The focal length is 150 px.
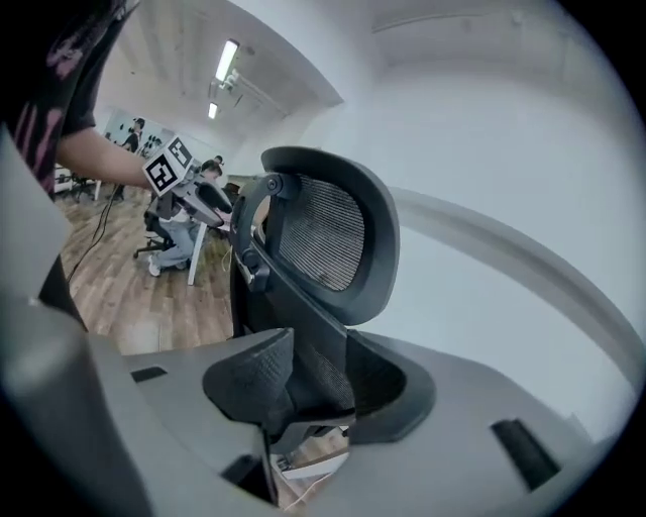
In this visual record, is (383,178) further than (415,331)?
Yes

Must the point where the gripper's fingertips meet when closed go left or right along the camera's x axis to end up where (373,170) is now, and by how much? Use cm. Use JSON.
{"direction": "right", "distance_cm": 31.8}

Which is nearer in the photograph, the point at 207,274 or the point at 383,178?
the point at 383,178

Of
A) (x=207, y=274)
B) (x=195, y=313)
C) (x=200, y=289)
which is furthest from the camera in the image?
(x=207, y=274)

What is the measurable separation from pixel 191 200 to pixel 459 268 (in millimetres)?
1018

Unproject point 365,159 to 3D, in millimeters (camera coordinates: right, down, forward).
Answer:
(282, -659, 903)

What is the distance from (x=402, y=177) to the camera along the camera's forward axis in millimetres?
733

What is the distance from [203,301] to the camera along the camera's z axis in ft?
3.866

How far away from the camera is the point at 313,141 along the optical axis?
40.50 inches

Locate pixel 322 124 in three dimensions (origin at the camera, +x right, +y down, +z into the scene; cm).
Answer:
(-1.2, -108.3, 101.8)

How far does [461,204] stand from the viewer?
531 millimetres

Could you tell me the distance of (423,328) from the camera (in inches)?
26.38

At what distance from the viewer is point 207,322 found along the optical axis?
1.015m

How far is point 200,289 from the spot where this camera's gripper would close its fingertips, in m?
1.726

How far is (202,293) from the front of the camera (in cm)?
125.0

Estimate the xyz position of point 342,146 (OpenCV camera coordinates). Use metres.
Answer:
(0.147, -0.862, 1.038)

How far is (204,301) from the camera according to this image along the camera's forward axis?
118.6 centimetres

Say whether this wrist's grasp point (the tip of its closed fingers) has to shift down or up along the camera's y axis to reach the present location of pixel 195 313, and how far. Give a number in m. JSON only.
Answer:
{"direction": "down", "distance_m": 0.421}

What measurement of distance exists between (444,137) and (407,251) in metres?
0.708

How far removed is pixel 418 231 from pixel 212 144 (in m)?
5.900

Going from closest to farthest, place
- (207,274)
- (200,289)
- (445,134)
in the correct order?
(445,134) → (200,289) → (207,274)

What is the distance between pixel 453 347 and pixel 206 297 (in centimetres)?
191.3

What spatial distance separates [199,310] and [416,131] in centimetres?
209.5

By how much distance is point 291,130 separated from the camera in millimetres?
1894

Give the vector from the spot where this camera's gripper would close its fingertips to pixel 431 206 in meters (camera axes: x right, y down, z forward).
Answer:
(0.589, -0.326, 0.597)

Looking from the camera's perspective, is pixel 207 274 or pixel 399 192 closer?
pixel 399 192

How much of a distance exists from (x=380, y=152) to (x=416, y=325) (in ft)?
3.458
